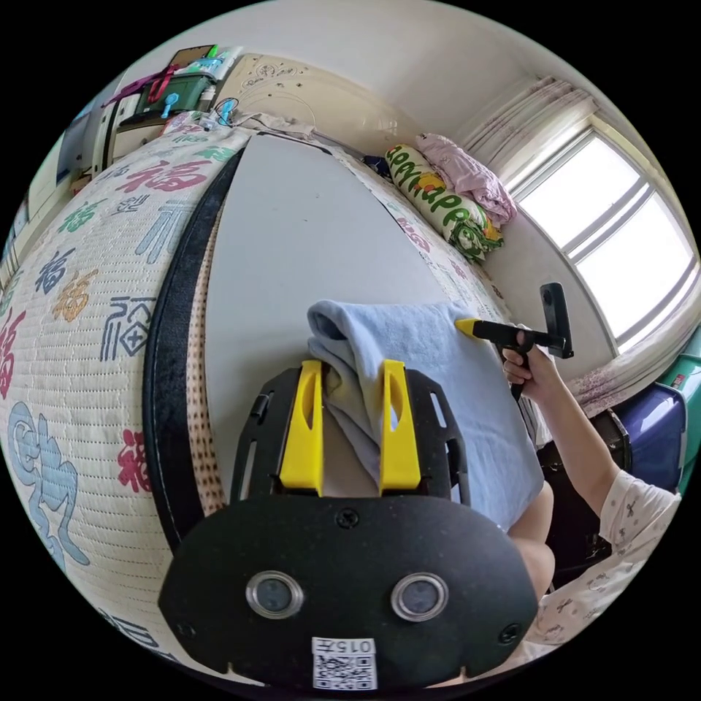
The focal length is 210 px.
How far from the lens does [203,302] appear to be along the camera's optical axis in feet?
0.812

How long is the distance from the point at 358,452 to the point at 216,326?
0.248 metres

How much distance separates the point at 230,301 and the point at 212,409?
0.155 meters

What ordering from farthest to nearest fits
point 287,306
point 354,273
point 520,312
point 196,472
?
1. point 520,312
2. point 354,273
3. point 287,306
4. point 196,472

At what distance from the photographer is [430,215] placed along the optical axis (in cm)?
152.0

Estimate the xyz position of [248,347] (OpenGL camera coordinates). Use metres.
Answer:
(-0.131, 0.012, -0.241)

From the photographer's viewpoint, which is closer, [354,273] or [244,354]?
[244,354]

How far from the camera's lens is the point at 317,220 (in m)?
0.479

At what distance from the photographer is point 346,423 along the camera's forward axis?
0.821 feet

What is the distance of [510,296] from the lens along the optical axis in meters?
1.801

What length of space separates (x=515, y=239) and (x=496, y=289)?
25.33 inches

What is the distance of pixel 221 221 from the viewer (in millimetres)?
320

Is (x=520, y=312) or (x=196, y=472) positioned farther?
(x=520, y=312)

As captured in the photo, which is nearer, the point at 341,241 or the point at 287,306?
the point at 287,306

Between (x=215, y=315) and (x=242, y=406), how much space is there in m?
0.132

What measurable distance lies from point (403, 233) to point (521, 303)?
5.914ft

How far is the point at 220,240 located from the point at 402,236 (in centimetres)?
71.0

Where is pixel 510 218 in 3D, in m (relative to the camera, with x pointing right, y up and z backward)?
(1.680, 1.479, -1.502)

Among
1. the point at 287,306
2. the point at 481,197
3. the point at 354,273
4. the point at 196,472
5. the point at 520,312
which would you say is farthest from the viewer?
the point at 520,312

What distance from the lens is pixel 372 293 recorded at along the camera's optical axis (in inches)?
16.57

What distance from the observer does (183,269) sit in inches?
9.77

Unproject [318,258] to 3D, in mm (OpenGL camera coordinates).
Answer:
(-71, 203, -393)

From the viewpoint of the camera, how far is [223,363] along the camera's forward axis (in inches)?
8.56
